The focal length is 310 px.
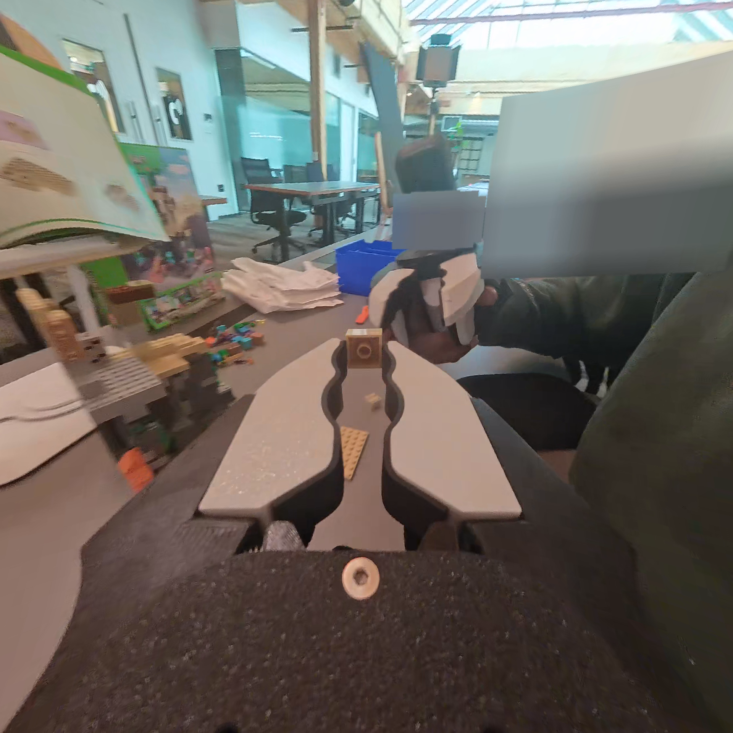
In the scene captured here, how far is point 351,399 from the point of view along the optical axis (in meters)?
0.401

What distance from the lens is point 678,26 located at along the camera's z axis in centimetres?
416.9

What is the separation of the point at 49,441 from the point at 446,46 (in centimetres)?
345.2

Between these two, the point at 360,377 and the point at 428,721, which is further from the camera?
the point at 360,377

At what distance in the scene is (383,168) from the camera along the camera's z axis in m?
0.996

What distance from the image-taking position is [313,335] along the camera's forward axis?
21.46 inches

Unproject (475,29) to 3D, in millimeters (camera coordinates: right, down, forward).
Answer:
(1752, -5410, 4943)

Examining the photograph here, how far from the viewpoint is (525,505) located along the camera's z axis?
0.065 m

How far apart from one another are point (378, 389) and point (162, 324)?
39.2 cm

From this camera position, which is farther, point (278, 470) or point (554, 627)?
point (278, 470)

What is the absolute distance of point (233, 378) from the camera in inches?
16.78

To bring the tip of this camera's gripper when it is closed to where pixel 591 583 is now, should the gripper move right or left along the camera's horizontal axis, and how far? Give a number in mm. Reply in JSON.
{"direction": "right", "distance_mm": 40}

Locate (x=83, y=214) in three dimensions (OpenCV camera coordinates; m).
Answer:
(-0.282, -0.151, 0.306)

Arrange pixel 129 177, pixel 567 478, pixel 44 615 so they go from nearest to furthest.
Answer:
1. pixel 44 615
2. pixel 567 478
3. pixel 129 177

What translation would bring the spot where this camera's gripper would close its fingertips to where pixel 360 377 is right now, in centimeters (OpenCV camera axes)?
(-0.7, 2.5, 29.9)

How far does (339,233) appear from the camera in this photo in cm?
493.0

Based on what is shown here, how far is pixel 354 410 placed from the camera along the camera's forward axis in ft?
1.253

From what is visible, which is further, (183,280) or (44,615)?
(183,280)

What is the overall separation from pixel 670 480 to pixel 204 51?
23.665 ft

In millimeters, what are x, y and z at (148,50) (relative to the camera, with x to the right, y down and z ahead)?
(-2891, -4185, 4074)

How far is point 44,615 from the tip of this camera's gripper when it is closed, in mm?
270

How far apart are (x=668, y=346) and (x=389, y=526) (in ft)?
0.879

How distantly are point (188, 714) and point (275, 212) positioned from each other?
3.994 metres

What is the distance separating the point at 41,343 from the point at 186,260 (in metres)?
1.665

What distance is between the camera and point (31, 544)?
0.231 metres

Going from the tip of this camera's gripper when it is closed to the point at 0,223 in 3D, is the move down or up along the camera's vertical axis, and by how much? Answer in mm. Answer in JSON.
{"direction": "up", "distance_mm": 115}

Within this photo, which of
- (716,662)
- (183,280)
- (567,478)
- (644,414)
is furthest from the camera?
(183,280)
